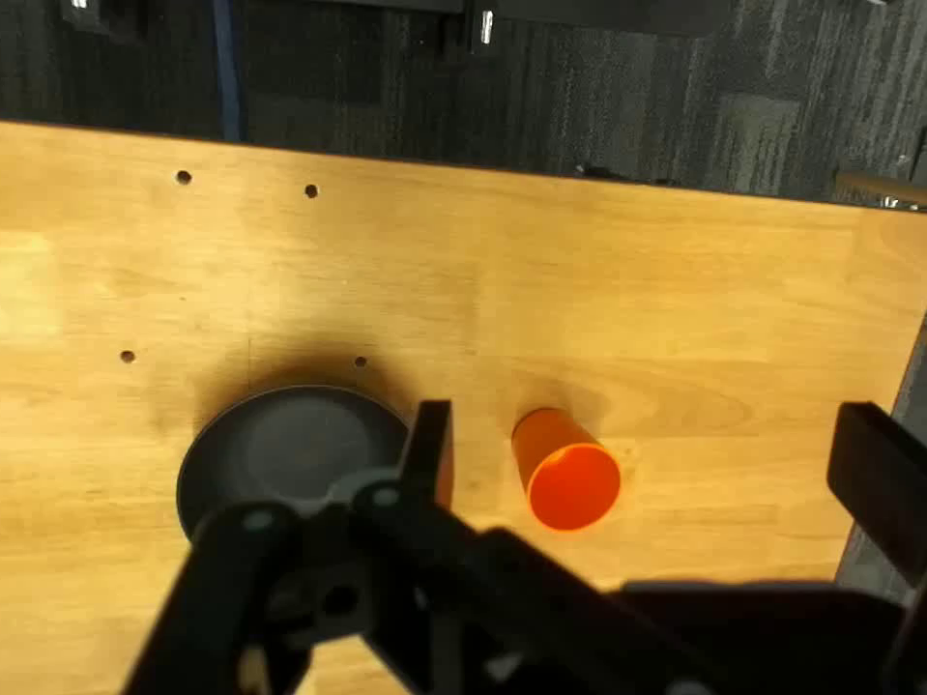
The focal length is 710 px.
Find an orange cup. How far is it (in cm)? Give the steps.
Pixel: (569, 467)
Opposite edges: (515, 427), (602, 514)
Apparent size = √((602 - 515)² + (514 - 427)²) = 123 px
Physical size ≈ 10.0 cm
Distance from the camera = focal length · physical size / apparent size = 710 · 10.0 / 123 = 57.7 cm
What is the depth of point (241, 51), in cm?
114.9
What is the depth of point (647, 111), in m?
1.346
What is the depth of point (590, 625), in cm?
7.9
